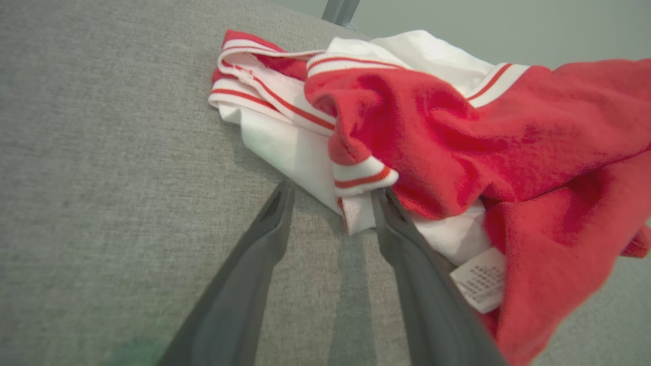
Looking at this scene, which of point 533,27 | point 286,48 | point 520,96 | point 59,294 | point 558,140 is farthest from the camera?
point 533,27

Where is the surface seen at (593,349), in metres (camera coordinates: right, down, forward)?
(0.169, 0.110, 0.144)

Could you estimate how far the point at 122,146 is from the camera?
0.102m

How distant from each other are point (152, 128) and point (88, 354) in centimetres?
8.6

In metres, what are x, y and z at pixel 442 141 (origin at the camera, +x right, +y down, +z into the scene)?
(0.054, -0.016, 0.114)

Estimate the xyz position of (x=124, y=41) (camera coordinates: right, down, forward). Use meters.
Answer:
(-0.112, -0.075, 0.133)

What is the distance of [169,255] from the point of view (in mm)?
88

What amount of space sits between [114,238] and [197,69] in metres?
0.101

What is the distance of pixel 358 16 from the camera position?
0.521m

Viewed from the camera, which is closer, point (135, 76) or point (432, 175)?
point (432, 175)

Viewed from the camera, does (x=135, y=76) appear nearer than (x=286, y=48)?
Yes

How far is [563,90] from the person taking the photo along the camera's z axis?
14.1 centimetres

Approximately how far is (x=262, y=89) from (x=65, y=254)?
0.099 m

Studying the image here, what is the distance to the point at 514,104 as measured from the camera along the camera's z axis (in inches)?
5.36

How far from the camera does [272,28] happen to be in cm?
19.7

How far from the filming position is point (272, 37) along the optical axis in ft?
0.618

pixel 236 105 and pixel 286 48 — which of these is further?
pixel 286 48

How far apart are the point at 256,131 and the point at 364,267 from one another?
79 millimetres

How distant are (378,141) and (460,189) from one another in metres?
0.042

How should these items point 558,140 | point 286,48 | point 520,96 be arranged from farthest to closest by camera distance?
point 286,48, point 520,96, point 558,140

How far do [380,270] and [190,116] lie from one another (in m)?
0.118

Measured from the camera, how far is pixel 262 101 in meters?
0.124

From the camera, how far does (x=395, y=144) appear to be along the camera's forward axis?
102 millimetres
